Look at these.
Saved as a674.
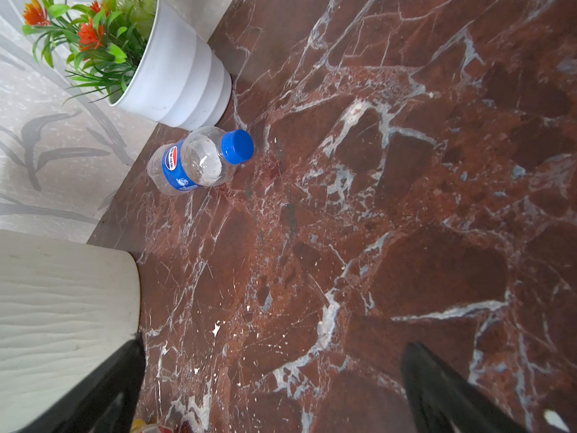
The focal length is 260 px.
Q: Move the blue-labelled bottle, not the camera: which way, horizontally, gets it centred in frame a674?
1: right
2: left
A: 1
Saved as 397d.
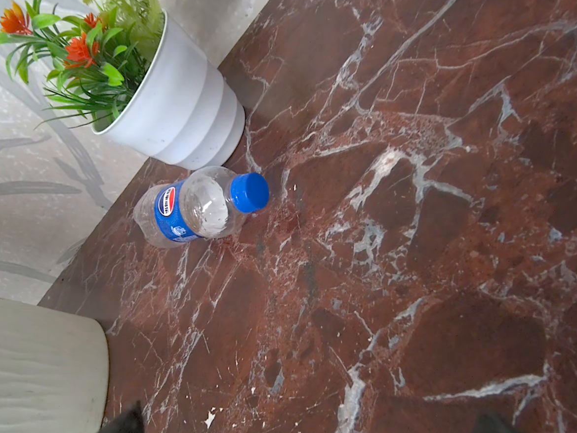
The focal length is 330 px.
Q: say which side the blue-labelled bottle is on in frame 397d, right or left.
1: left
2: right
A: 1
